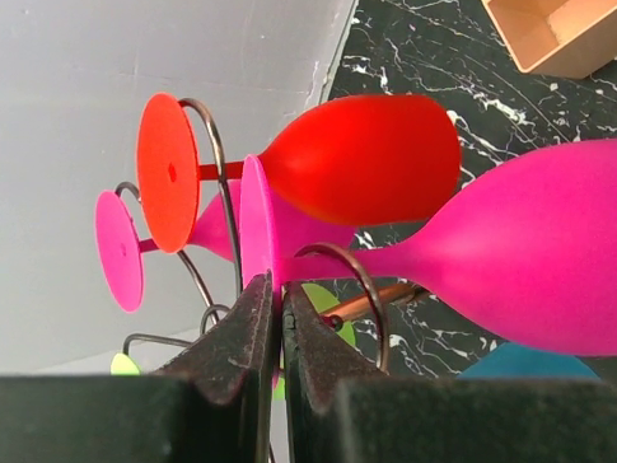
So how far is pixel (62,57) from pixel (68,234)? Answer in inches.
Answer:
8.3
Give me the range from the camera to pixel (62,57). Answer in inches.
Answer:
18.3
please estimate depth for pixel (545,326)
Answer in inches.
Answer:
6.4
